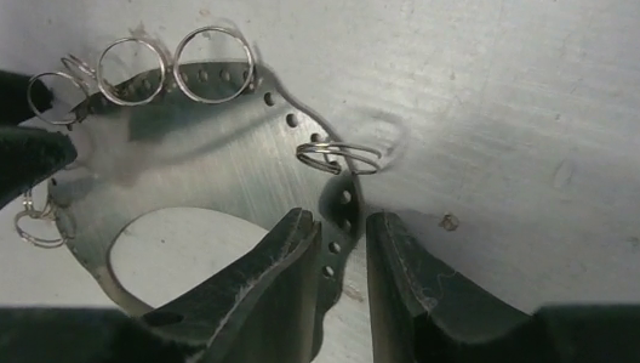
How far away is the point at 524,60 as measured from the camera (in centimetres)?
11.4

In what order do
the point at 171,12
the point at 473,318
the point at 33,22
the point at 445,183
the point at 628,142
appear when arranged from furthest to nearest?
the point at 33,22
the point at 171,12
the point at 445,183
the point at 628,142
the point at 473,318

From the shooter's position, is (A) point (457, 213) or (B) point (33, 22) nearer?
(A) point (457, 213)

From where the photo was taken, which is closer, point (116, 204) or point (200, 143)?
point (200, 143)

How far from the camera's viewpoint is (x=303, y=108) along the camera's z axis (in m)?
0.154

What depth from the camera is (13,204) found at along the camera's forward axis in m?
0.281

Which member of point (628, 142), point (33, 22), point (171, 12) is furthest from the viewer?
point (33, 22)

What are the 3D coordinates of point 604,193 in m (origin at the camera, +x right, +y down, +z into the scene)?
(0.064, 0.003, 0.114)

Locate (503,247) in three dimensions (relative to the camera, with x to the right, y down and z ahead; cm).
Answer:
(4.7, 1.7, 13.2)

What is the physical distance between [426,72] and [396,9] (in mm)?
17

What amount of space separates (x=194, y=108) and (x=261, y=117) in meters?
0.029

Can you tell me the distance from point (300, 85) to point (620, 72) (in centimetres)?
8.3

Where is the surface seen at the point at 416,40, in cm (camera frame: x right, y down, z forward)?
(2.4, -3.5, 12.7)

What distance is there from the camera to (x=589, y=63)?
107mm

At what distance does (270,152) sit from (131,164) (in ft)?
0.235

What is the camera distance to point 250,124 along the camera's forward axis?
166 mm

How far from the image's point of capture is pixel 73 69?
0.211 m

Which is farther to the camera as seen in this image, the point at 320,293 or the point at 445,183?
the point at 320,293

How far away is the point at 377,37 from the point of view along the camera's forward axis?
132mm

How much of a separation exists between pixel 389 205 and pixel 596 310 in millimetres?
114

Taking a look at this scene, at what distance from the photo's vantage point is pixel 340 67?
14.2 cm

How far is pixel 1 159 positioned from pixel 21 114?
4.3 centimetres

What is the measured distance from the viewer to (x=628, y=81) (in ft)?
0.340
